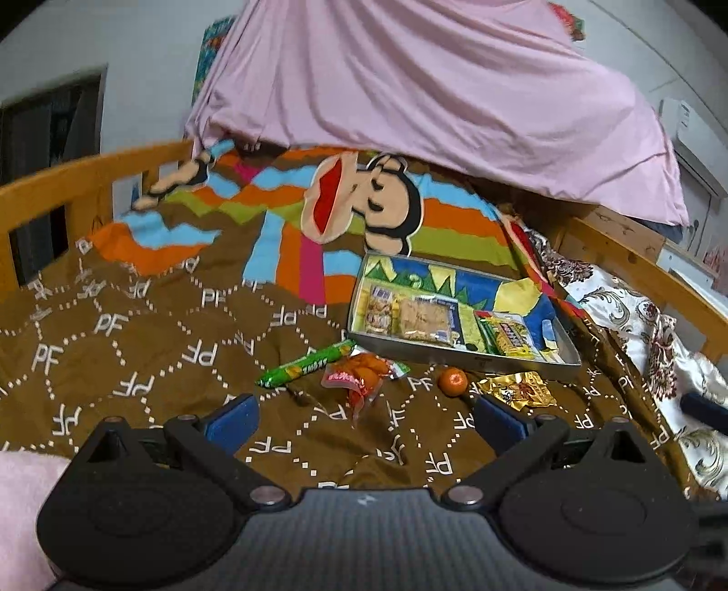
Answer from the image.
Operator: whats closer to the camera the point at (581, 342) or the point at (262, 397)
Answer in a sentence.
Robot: Between the point at (581, 342) and the point at (262, 397), the one more in the foreground is the point at (262, 397).
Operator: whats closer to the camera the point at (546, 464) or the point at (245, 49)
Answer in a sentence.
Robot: Between the point at (546, 464) and the point at (245, 49), the one more in the foreground is the point at (546, 464).
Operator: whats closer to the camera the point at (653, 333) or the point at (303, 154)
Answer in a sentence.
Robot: Between the point at (653, 333) and the point at (303, 154), the one more in the foreground is the point at (653, 333).
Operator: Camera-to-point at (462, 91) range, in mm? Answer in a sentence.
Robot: From where the picture was taken, the point at (462, 91) is about 757 mm away.
